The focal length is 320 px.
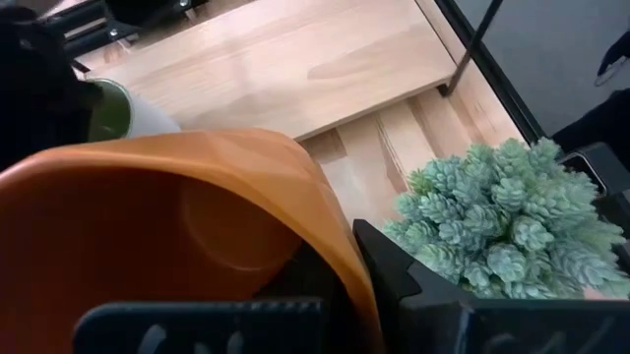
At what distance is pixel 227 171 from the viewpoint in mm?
61

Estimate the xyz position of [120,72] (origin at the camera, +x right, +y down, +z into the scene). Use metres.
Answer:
(-0.245, -0.134, 0.394)

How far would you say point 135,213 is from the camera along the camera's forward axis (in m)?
0.12

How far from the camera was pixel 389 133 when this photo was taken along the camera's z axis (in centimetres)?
36.7

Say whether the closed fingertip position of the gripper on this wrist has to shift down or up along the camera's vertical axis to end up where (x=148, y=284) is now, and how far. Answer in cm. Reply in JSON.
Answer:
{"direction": "down", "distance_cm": 2.3}

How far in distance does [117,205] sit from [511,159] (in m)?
0.23

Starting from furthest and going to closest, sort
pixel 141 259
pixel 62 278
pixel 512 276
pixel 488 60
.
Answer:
pixel 488 60
pixel 512 276
pixel 141 259
pixel 62 278

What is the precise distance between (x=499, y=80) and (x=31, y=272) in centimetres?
42.6

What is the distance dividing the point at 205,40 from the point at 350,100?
7.89 inches

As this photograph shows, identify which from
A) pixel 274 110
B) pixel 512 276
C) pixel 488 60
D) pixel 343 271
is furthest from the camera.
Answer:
pixel 488 60

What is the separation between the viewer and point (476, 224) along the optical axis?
19.8cm

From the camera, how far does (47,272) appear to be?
0.09 meters

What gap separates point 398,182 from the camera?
0.35 metres

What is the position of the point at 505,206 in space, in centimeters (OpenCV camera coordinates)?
(12.2, 1.8, 20.5)

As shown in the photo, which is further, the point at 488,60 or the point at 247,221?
the point at 488,60

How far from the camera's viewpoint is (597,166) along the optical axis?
273mm

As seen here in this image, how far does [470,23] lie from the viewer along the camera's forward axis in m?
0.39

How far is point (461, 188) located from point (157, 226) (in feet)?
0.62

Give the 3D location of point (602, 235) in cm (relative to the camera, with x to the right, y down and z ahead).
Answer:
(17.7, 3.5, 19.6)

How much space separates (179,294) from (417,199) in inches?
6.90

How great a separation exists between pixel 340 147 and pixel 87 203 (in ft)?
0.96

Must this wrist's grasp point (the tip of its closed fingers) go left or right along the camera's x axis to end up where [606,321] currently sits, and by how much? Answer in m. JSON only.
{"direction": "right", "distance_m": 0.023}

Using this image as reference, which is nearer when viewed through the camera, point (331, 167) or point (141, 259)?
point (141, 259)

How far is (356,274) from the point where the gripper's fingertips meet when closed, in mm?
47

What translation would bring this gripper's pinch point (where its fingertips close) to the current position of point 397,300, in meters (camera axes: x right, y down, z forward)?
(0.005, 0.004, -0.050)

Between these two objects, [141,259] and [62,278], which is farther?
[141,259]

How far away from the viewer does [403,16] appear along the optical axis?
35.8cm
